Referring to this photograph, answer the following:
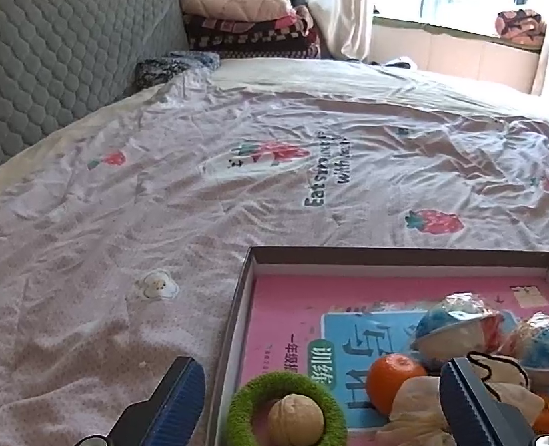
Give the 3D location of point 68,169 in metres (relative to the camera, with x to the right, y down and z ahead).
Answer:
(-0.317, -0.086, 0.573)

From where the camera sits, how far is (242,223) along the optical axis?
44.7 centimetres

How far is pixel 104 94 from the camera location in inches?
41.85

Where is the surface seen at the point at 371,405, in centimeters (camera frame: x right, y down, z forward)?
(6.1, 11.8, 24.2)

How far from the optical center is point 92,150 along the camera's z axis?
2.062ft

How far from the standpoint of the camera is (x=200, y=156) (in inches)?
23.77

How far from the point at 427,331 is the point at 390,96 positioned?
0.979 m

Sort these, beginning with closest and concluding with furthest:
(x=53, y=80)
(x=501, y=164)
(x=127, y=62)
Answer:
(x=501, y=164)
(x=53, y=80)
(x=127, y=62)

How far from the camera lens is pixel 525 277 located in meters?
0.352

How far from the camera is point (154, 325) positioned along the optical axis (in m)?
0.303

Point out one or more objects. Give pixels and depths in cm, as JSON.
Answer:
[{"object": "shallow grey cardboard tray", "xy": [400, 253], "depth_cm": 36.1}]

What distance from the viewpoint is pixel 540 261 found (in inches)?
13.65

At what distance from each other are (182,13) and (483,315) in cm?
188.9

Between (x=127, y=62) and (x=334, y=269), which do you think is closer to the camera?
(x=334, y=269)

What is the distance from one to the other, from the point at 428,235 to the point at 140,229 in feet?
1.032

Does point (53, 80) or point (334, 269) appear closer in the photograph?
point (334, 269)

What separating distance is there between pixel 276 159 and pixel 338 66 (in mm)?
1081

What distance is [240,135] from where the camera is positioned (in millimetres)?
690
